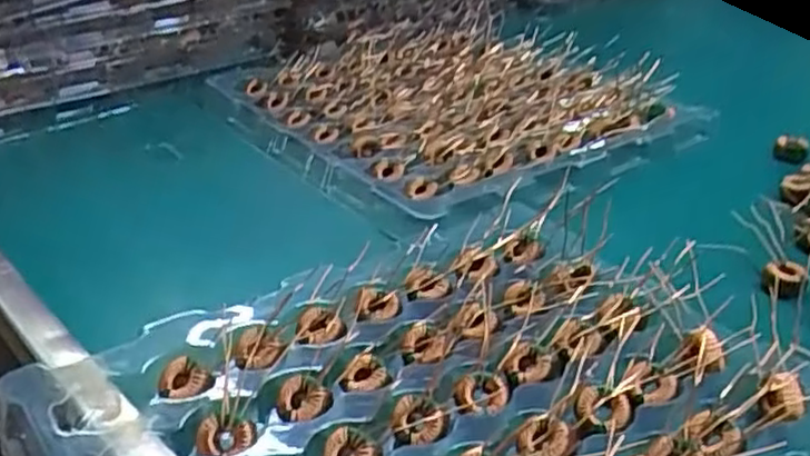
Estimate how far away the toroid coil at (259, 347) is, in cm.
34.8
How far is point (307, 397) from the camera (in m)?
0.321
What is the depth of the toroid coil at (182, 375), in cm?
33.2
